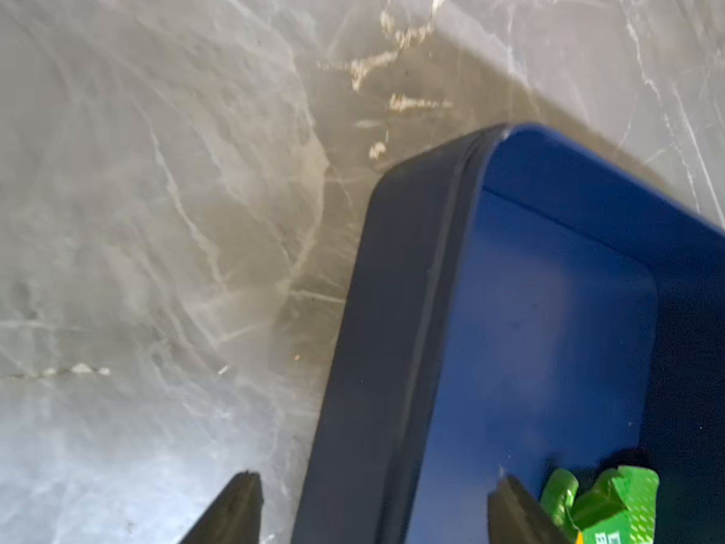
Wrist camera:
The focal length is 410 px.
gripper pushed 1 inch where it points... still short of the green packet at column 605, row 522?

Yes.

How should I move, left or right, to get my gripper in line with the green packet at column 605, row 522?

Right.

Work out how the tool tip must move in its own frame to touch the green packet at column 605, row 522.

4.1 inches to the right, 3.5 inches down and 2.0 inches forward.

